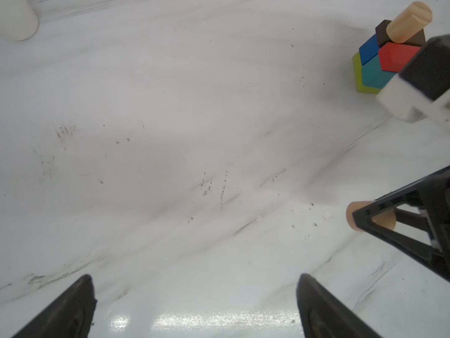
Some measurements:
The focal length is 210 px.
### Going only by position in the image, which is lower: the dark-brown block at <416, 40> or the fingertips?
The fingertips

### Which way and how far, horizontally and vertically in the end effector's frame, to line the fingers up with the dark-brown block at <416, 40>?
301mm to the right; 104mm up

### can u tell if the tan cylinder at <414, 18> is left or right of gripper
Right

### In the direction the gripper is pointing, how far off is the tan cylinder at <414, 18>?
Around 233mm

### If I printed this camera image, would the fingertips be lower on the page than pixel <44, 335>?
No

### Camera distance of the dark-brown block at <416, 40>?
Around 283mm

